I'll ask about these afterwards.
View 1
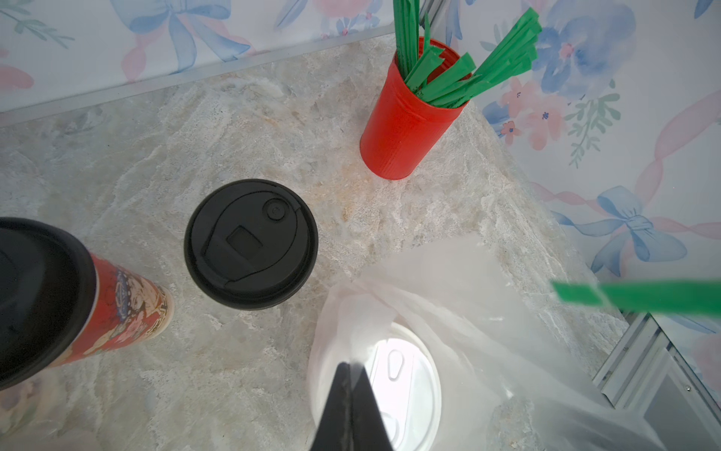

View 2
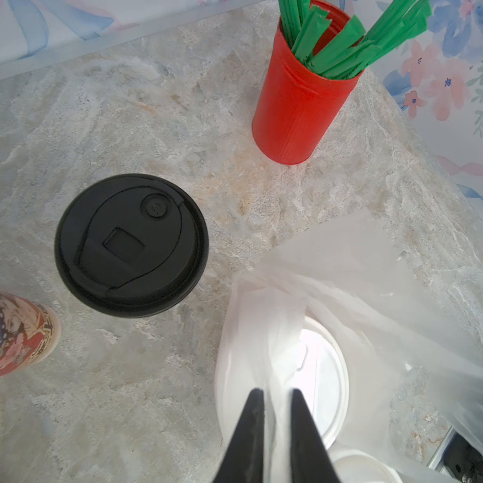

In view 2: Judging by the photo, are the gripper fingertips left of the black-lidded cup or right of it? right
